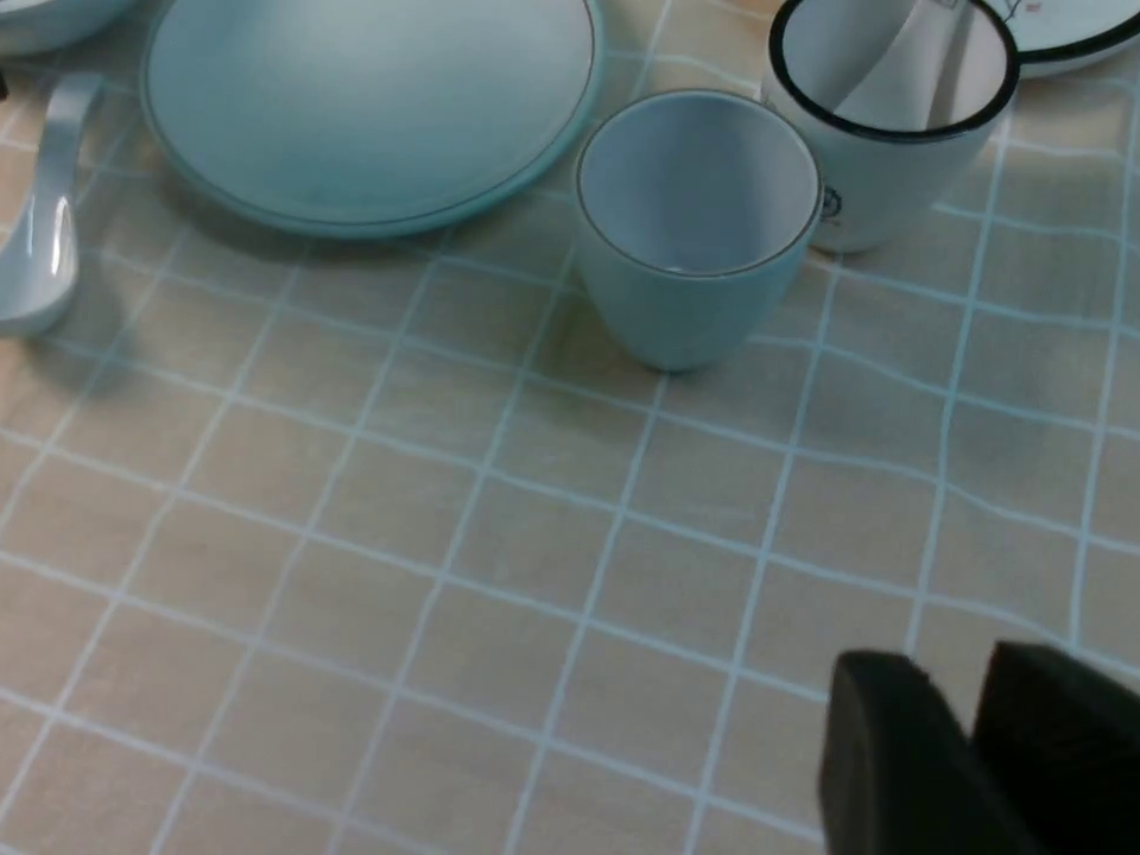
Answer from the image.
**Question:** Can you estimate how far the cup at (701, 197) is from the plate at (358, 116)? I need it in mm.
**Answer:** Estimated: 155 mm.

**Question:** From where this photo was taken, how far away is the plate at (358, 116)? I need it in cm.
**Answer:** The depth is 43.0 cm.

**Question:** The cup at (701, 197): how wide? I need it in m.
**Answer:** I'd put it at 0.074 m.

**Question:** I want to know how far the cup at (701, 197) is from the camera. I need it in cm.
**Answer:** Estimated at 35.6 cm.

